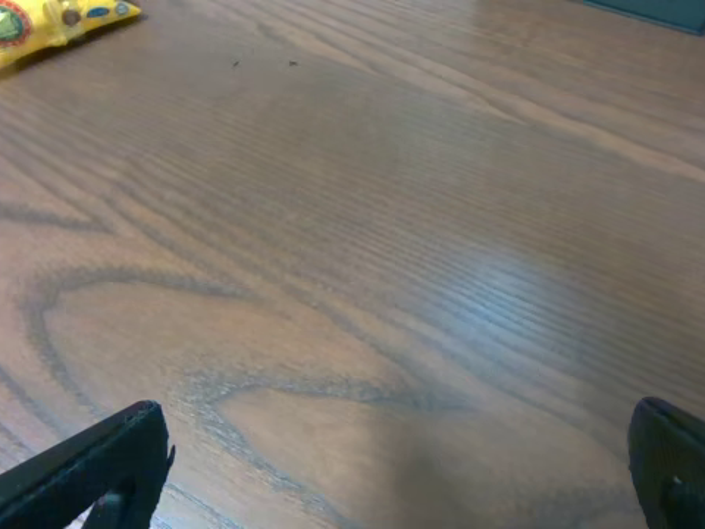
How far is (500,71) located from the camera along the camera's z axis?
317 mm

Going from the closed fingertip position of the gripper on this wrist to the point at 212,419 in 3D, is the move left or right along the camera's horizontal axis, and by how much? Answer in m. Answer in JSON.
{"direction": "left", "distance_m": 0.063}

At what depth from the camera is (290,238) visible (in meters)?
0.244

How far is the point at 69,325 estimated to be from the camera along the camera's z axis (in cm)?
22.2

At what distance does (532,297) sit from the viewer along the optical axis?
22.1 cm

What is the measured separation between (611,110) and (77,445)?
0.327 m

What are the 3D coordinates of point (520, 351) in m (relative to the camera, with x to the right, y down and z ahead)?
(0.075, 0.039, 0.207)

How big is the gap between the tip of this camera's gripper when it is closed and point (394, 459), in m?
0.100

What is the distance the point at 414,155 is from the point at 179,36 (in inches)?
7.81

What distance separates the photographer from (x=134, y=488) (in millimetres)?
88

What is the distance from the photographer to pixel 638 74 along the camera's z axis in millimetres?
313

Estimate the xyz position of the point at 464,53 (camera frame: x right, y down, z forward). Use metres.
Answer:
(0.079, -0.148, 0.328)

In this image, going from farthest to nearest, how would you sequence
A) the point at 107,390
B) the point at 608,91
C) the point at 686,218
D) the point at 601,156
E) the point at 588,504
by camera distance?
the point at 608,91 → the point at 601,156 → the point at 686,218 → the point at 107,390 → the point at 588,504

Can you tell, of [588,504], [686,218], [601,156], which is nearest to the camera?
[588,504]

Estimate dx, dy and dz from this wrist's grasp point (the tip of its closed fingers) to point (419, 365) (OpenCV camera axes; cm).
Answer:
(2.2, 0.9, 11.1)

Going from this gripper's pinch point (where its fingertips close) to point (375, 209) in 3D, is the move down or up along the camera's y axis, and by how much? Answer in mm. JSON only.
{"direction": "up", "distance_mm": 64}

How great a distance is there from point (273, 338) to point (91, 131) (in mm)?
180

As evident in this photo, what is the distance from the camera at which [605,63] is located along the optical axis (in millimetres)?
320

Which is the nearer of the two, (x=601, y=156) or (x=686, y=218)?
(x=686, y=218)

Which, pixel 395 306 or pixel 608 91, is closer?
pixel 395 306

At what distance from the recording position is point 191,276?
0.234 m

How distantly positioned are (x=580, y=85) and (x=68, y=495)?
0.341 meters

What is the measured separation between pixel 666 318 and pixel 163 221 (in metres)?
0.252

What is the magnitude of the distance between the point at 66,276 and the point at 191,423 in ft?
0.329

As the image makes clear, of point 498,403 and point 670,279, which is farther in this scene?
point 670,279

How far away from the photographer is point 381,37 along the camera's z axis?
340 mm

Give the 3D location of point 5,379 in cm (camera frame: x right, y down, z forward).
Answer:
(-14.4, 4.8, 21.0)
